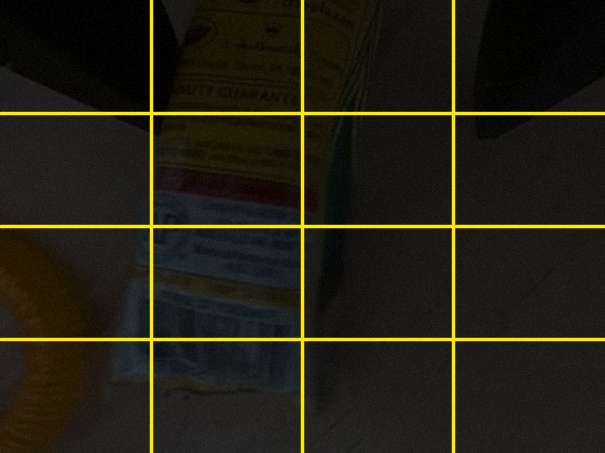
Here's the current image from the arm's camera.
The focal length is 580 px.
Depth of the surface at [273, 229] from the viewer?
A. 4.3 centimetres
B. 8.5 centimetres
B.

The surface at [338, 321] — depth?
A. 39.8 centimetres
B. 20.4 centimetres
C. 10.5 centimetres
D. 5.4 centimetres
C.

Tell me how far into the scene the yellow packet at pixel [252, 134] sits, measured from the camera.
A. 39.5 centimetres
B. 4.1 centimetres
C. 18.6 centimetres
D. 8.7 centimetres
D.

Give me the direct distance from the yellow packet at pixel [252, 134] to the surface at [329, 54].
1.7 centimetres

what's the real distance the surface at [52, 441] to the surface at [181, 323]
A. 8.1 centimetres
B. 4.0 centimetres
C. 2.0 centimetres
B.

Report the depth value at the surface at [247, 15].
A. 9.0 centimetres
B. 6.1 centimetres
A.

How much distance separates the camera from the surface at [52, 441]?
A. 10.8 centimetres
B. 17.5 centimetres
A.

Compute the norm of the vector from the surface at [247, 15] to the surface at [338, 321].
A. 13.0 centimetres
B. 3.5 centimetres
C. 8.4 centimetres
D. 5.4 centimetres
D.

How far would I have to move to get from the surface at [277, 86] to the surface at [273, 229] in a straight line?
2.1 centimetres

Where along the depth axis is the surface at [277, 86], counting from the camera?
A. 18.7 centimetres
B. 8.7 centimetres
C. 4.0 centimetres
B.

